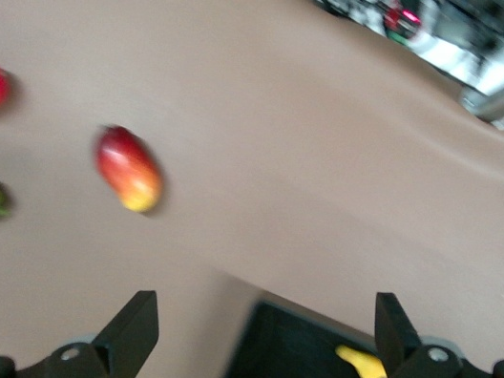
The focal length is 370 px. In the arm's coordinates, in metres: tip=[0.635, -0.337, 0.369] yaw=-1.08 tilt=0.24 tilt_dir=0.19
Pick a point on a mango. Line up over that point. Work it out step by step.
Mango: pixel (130, 168)
Where the gripper would land: (264, 252)
Offset right in the image ≈ -0.175 m
Offset up in the image ≈ 0.115 m
Image right, in the arm's axes = (cos(yaw), sin(yaw)) = (cos(-1.08), sin(-1.08)) = (0.471, -0.882)
Image up, in the arm's axes = (-sin(yaw), cos(yaw)) = (0.882, 0.471)
Move = offset right × image right + offset up × image up = -0.175 × (0.471, -0.882) + 0.115 × (0.882, 0.471) = (0.019, 0.209) m
New position = tip + move = (0.635, -0.337) + (0.019, 0.209) = (0.654, -0.128) m
Length of the move = √(0.019² + 0.209²) = 0.210 m
Lined up before moving (within 0.02 m)? 0.210 ≥ 0.02, so no
